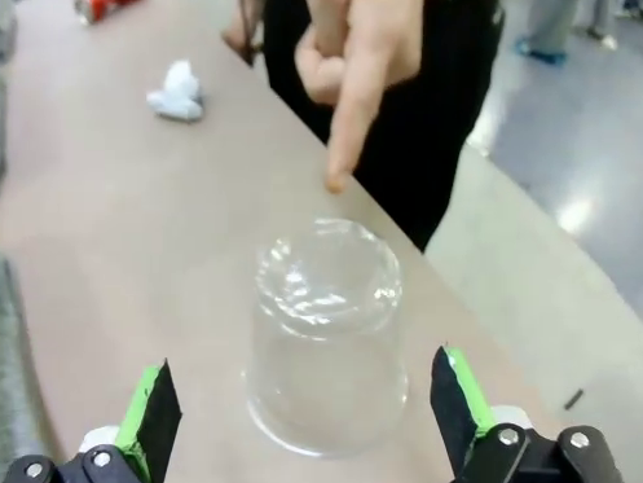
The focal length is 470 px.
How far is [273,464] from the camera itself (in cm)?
22.7

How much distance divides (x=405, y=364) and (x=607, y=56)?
3210 millimetres

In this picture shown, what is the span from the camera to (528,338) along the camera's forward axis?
126.4 cm

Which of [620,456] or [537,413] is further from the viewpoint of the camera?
[620,456]

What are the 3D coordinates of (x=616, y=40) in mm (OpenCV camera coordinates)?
(2182, -1451, 2768)

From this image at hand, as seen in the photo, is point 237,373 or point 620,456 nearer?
point 237,373

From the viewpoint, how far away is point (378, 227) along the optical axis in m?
0.340

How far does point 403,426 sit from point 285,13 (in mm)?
483

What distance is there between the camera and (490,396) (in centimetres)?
25.3

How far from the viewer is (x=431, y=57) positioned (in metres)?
0.472

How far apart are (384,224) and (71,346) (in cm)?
23.1

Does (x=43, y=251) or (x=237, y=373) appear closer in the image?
(x=237, y=373)

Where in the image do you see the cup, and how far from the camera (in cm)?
(325,336), 16.7 cm

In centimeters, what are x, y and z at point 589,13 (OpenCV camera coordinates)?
(181.1, -150.3, 254.4)

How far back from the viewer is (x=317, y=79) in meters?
0.277

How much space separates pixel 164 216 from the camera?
34.4cm

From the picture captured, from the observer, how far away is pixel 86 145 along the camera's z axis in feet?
1.340

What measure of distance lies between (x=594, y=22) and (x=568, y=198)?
1796 mm
